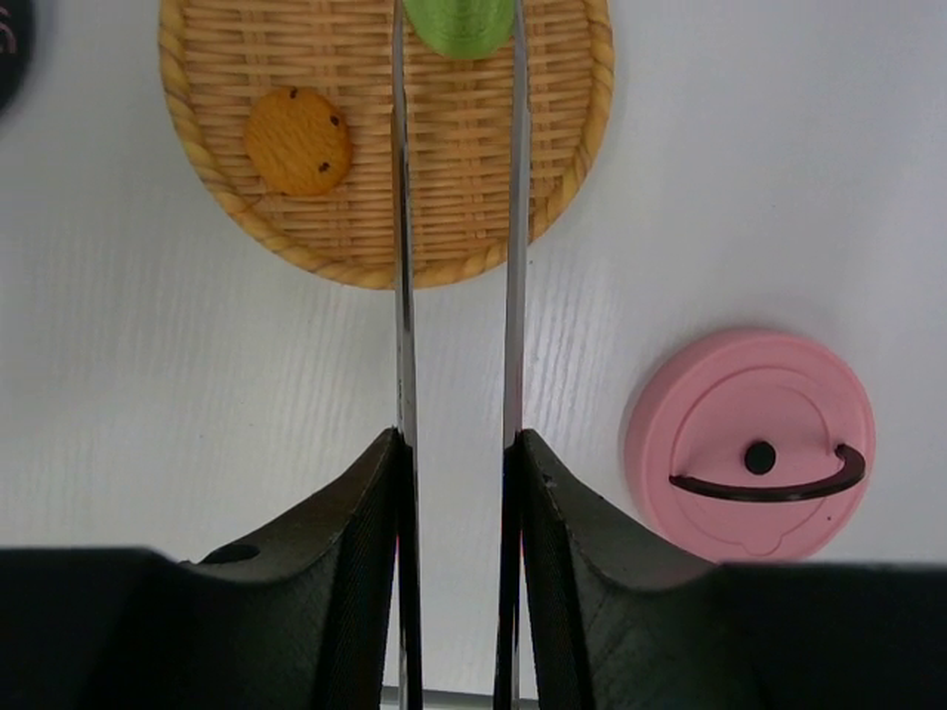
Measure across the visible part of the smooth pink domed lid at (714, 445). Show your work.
Real size ≈ 12.2 cm
Endpoints: (626, 445), (873, 445)
Apparent size = 873 - 626 = 247 px
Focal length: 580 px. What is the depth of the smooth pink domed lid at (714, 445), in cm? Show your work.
Depth = focal length · real size / apparent size = 580 · 12.2 / 247 = 28.6 cm
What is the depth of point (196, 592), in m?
0.033
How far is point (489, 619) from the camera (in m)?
0.293
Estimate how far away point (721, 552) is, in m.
0.283
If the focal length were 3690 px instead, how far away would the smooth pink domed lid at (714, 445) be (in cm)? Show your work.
Depth = focal length · real size / apparent size = 3690 · 12.2 / 247 = 182.3 cm
